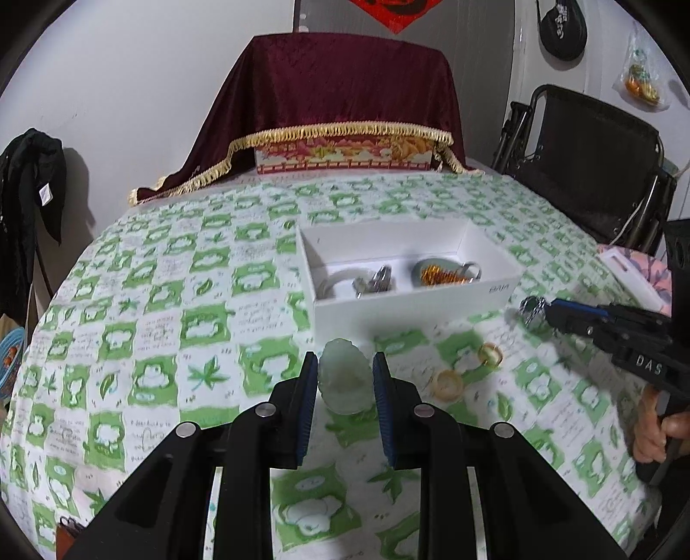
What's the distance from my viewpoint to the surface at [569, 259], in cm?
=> 31.6
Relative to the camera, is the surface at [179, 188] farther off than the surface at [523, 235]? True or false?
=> true
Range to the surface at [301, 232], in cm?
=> 22.8
